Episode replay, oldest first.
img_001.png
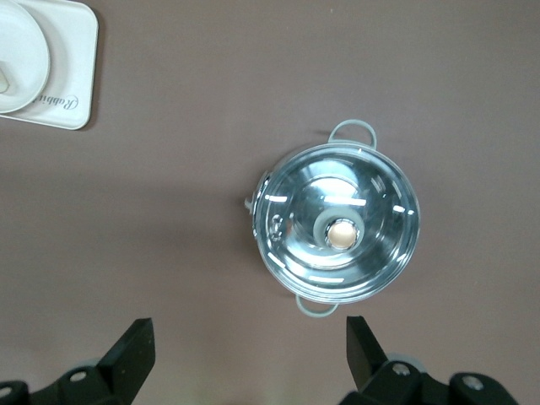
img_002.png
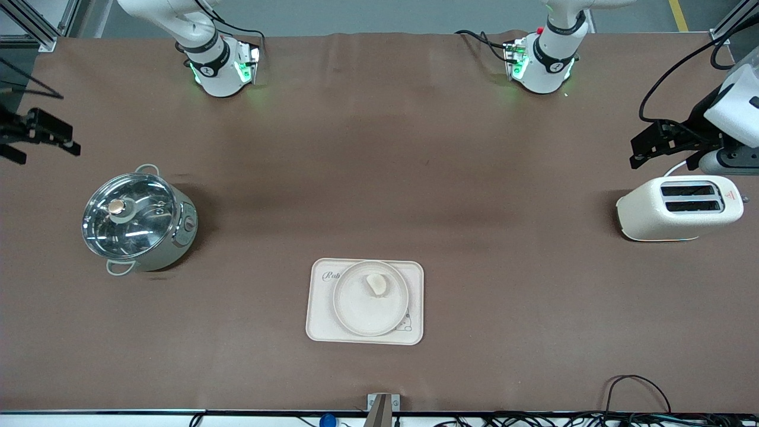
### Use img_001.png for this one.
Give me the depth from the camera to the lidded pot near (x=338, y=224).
42.4cm

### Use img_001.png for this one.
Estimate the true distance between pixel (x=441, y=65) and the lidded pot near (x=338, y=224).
36.9cm

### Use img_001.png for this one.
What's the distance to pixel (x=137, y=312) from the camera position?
66.2cm

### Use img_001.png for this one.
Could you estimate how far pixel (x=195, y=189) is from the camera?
61.9cm

